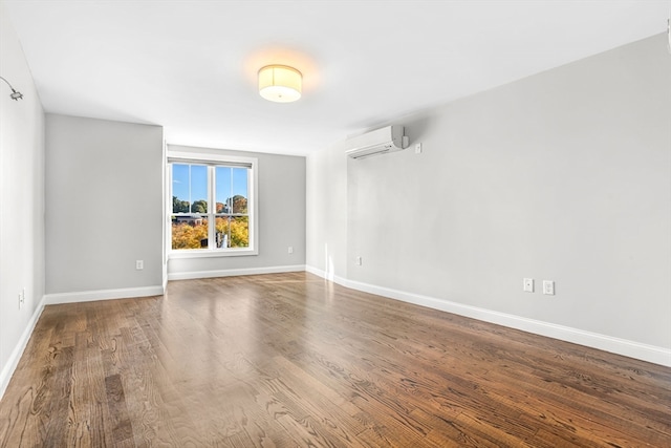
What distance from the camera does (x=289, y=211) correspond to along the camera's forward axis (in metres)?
6.68

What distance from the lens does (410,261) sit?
417cm

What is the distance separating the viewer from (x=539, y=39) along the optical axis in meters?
2.43

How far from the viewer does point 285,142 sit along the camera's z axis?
5.57 meters

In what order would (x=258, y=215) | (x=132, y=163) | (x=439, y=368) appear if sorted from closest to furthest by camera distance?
1. (x=439, y=368)
2. (x=132, y=163)
3. (x=258, y=215)

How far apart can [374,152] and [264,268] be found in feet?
10.5

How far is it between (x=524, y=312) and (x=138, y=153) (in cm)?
485

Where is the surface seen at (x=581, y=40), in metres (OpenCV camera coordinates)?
(1.75, -1.31, 2.44)

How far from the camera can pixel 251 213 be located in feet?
21.1

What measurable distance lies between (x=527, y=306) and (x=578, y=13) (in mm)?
2245

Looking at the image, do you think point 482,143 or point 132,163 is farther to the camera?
point 132,163

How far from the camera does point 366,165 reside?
483 centimetres

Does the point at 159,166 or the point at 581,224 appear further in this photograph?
the point at 159,166

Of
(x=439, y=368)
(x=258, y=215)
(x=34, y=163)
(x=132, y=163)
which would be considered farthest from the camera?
(x=258, y=215)

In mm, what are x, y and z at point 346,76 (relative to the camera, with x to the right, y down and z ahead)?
(98, -1313, 3041)

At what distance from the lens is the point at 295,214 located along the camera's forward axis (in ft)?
22.1

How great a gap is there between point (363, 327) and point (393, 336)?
13.3 inches

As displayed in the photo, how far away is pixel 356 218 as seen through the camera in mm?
5047

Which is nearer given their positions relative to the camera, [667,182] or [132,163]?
[667,182]

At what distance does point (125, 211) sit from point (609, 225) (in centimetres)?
515

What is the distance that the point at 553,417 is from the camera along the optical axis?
1.69 m

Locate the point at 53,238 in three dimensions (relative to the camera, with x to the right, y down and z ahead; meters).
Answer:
(-3.38, 0.18, 4.11)

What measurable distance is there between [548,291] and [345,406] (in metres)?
2.11
